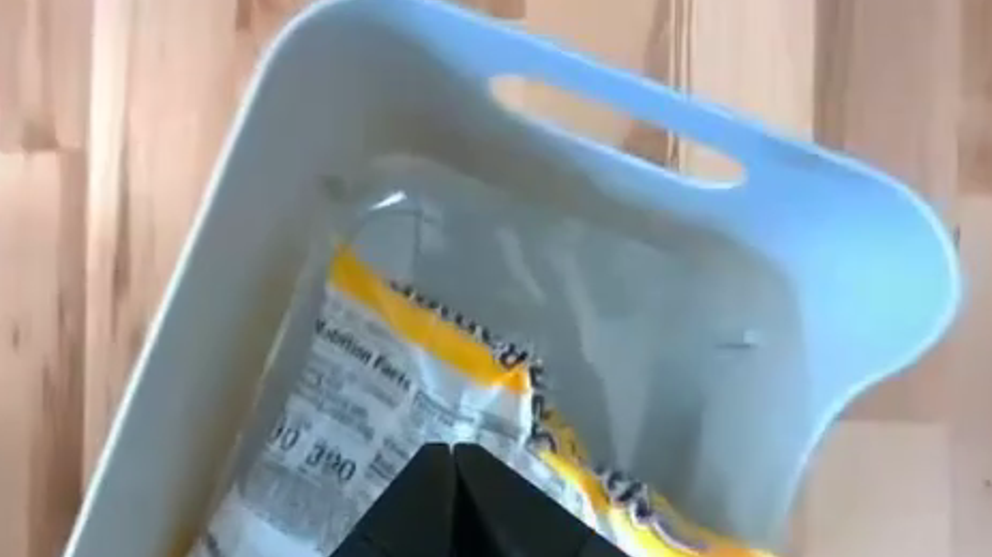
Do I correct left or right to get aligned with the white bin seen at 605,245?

right

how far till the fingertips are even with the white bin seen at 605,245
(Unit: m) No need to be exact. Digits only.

0.11

